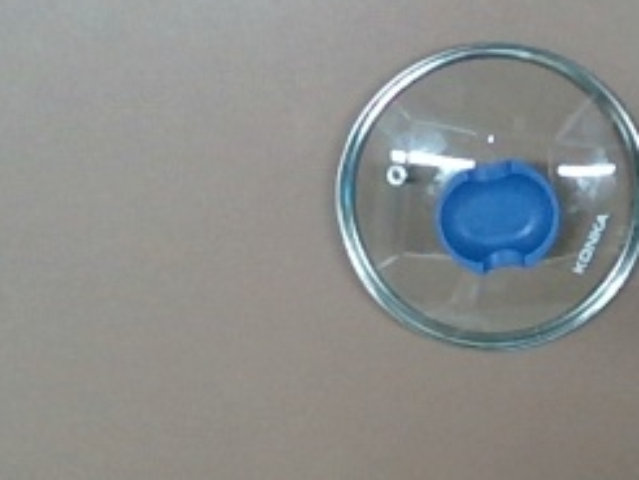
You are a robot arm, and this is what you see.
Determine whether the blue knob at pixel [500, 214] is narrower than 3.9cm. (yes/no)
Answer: No.
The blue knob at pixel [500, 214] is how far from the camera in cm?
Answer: Roughly 51.8cm.
